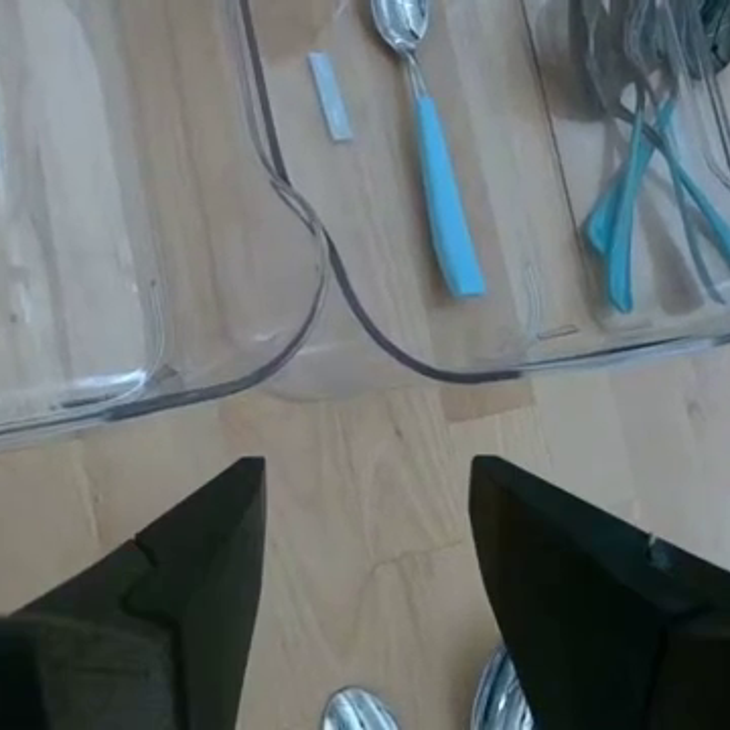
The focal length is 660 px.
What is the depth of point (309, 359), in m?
0.245
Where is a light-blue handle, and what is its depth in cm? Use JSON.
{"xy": [451, 234], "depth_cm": 27.9}
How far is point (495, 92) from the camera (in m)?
0.306
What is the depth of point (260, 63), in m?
0.260
